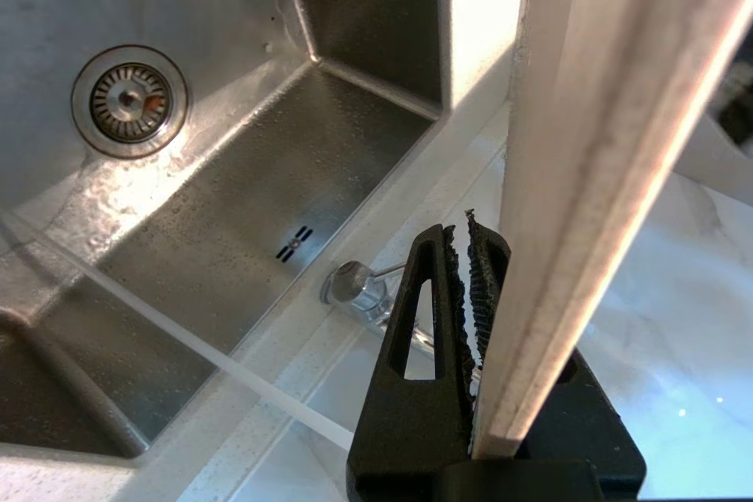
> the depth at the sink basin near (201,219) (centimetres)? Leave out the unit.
53.3
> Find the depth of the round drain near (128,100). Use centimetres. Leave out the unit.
46.3
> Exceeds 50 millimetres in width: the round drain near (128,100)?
Yes.
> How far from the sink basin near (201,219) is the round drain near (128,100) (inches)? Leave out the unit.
5.6
